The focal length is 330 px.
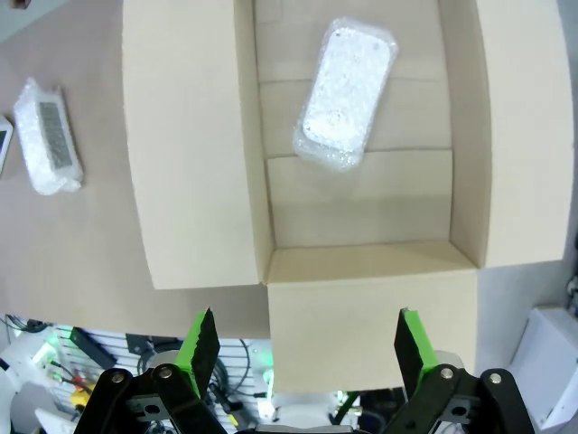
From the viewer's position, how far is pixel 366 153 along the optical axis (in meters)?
0.40

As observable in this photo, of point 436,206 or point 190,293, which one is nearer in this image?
point 436,206

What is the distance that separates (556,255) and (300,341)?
1.107ft

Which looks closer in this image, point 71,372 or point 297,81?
point 297,81

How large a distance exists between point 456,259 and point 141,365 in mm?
720

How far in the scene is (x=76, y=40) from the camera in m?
0.39

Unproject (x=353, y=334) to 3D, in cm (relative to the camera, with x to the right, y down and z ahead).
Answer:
(7.3, 12.4, 35.2)

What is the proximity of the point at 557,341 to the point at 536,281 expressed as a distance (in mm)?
352

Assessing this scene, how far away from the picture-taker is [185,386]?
0.286 ft

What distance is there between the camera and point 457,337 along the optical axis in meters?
0.34

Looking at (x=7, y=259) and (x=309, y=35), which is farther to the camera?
(x=7, y=259)

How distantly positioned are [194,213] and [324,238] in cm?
18.6

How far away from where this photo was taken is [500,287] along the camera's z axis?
1.40 metres

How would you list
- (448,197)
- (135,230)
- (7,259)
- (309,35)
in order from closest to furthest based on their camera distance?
(309,35)
(448,197)
(135,230)
(7,259)

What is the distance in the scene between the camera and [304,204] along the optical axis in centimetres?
42.7

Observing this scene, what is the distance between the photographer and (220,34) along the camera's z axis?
277 mm

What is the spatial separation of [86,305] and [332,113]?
21.05 inches

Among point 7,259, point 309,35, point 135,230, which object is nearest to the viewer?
point 309,35

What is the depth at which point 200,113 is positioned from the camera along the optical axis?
11.68 inches

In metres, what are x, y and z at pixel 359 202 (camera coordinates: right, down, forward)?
(0.092, -0.028, 0.421)

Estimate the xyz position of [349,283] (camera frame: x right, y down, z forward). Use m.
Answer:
(0.066, 0.064, 0.349)

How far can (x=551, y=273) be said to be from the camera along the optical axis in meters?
1.34

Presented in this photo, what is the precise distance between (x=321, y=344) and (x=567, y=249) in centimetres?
173.2
